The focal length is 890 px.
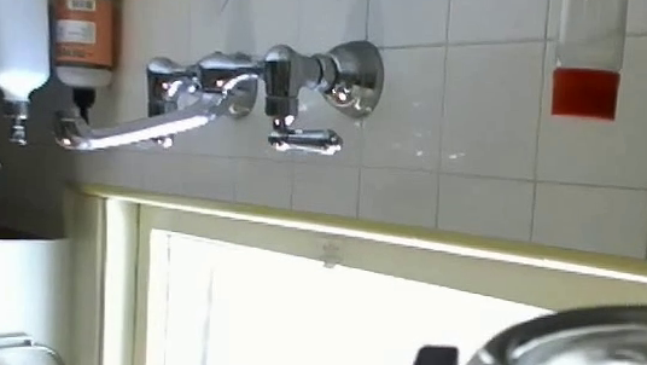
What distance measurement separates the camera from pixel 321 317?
102.1cm

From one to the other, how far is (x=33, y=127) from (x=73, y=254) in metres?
0.197

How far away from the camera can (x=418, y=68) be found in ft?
2.688

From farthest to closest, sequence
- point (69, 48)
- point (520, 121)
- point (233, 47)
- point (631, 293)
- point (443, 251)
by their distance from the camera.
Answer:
point (69, 48) > point (233, 47) > point (443, 251) > point (520, 121) > point (631, 293)

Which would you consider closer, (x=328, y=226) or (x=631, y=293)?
(x=631, y=293)

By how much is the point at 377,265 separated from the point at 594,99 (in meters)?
0.536

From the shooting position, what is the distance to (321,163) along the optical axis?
93.6cm

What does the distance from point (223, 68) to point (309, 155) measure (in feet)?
0.412

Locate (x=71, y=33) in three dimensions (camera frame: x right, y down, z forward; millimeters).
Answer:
(-322, -191, 1262)

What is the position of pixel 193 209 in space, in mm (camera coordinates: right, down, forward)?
(-158, 36, 1146)

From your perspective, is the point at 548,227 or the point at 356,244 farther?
the point at 356,244

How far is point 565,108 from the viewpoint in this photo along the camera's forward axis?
41.1 cm

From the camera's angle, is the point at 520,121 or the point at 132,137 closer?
the point at 520,121

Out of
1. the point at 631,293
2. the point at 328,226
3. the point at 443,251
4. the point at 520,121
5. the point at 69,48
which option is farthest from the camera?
the point at 69,48

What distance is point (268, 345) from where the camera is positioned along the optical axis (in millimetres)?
1106

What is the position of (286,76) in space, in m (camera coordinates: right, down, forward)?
(-0.030, -0.094, 0.829)

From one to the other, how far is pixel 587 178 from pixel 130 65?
776 mm

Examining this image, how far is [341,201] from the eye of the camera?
910 mm

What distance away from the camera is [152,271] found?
1.334 meters

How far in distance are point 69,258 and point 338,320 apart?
1.979 feet

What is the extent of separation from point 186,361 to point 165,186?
25.6 centimetres

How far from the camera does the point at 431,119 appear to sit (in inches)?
31.64

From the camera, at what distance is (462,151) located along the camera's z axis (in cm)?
77.2
